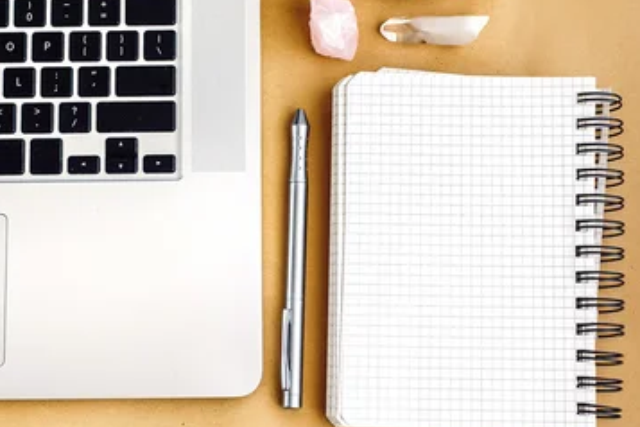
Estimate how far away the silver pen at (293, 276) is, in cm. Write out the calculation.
Opposite edges: (299, 109), (291, 408)
True size across the line of sight ≈ 21.1 cm
Size in the image = sqrt((299 - 291)^2 + (408 - 109)^2) = 299 px
Focal length ≈ 940 px
Depth = focal length * true size / size in the image = 940 * 21.1 / 299 = 66.3 cm
